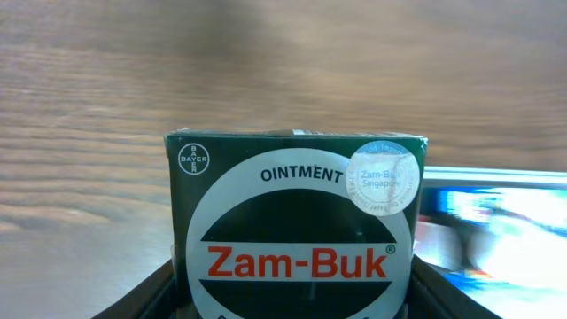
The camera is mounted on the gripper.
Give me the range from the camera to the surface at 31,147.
It's roughly 22.4 centimetres from the lens.

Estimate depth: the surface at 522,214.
I'd estimate 29.9 centimetres.

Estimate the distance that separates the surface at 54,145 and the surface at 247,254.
Close to 23.9 centimetres.

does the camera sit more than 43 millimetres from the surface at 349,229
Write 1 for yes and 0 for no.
1

